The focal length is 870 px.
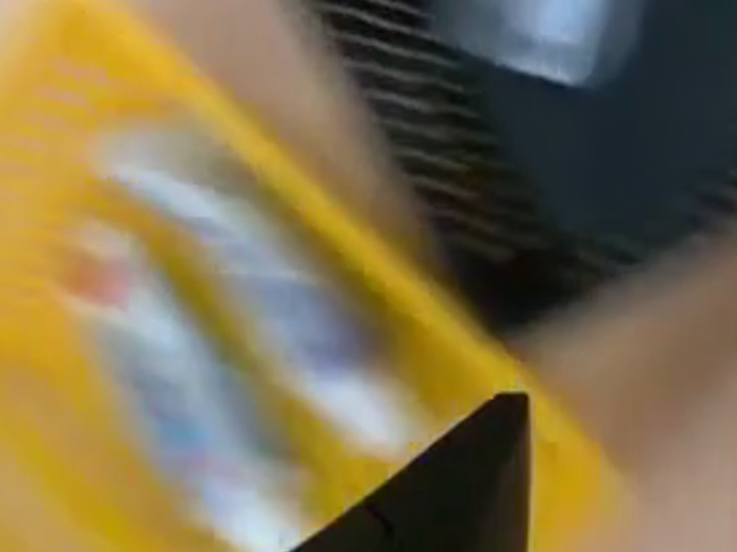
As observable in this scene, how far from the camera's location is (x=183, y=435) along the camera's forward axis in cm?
21.9

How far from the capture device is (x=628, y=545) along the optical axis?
0.676ft

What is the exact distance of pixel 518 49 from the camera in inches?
7.96

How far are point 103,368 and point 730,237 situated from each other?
0.529 feet

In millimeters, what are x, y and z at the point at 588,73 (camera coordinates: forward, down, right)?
(201, -48, 52)

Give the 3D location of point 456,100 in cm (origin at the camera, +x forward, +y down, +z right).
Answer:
(20.8, -4.2, 2.1)

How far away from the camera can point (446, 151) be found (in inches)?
8.02

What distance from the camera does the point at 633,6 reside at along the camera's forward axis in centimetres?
19.7

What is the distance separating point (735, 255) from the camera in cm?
19.4

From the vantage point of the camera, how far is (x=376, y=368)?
0.200 metres

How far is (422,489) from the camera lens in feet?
0.260

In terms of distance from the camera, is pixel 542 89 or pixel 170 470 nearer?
pixel 542 89

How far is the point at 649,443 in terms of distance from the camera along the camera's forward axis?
203 millimetres

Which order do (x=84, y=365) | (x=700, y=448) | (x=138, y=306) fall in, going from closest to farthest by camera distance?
1. (x=700, y=448)
2. (x=138, y=306)
3. (x=84, y=365)

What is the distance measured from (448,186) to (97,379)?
0.355ft

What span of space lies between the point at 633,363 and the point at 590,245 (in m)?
0.031

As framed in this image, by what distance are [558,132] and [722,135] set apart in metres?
0.039

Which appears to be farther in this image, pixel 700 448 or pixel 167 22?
pixel 167 22

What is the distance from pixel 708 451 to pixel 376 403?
8.0 centimetres

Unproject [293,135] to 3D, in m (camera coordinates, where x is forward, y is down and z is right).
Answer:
(0.230, -0.036, -0.018)

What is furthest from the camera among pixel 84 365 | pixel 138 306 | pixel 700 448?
pixel 84 365

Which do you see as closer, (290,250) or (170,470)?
(290,250)
